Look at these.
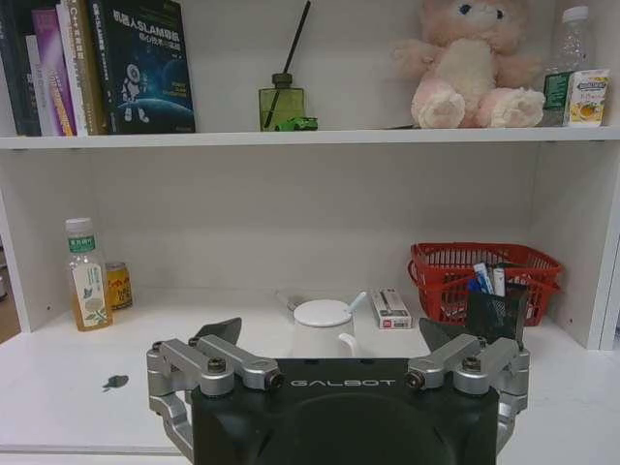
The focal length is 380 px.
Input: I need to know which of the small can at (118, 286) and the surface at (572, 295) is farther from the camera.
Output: The small can at (118, 286) is more distant.
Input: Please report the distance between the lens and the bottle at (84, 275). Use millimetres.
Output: The bottle at (84, 275) sits about 673 mm away.
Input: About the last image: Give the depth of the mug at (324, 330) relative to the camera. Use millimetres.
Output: I'd say 506 mm.
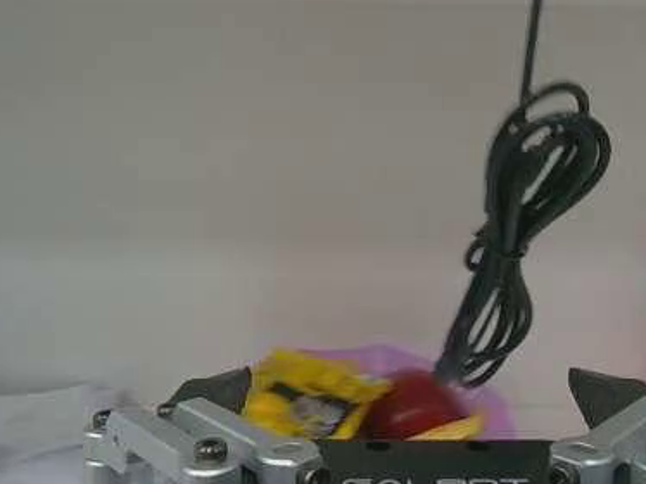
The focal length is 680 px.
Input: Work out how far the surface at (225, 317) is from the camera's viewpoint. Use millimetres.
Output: It's roughly 567 mm from the lens.
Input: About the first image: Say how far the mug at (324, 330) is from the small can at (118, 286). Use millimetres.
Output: About 481 mm, straight-line.
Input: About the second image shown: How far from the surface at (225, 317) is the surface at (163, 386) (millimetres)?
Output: It's about 84 mm.
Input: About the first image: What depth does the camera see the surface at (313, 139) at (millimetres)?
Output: Around 567 mm.
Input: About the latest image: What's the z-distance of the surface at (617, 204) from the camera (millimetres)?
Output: 522 mm, roughly.
